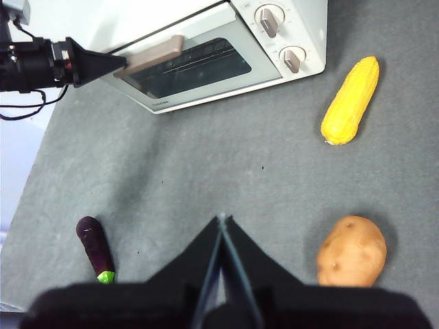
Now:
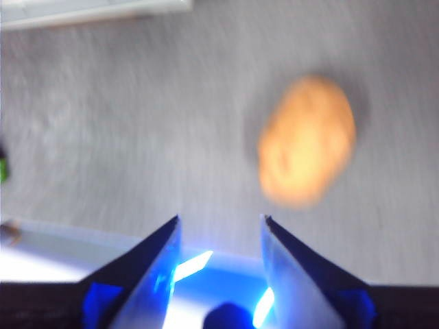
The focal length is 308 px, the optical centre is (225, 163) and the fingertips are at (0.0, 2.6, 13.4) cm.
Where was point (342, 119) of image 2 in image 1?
[378, 243]
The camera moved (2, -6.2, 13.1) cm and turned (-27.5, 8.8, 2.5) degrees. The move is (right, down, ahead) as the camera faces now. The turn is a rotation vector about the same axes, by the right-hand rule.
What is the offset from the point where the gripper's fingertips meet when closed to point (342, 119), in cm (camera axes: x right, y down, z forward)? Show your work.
In image 1: (378, 243)
Lens distortion: small, but the parallax is too slight for a reliable depth
Depth ~ 23.2 cm
Right of the camera = (x - centre x) * depth / focal length = (342 - 225) * 23.2 / 308 = 8.8 cm
Down from the camera = (y - centre y) * depth / focal length = (119 - 163) * 23.2 / 308 = -3.3 cm
From the fingertips = (right, down, depth) - fingertips = (8.8, -3.3, 23.2) - (0.0, 2.6, 13.4) = (8.8, -5.9, 9.8) cm
Would closing now pinch that exact spot? no
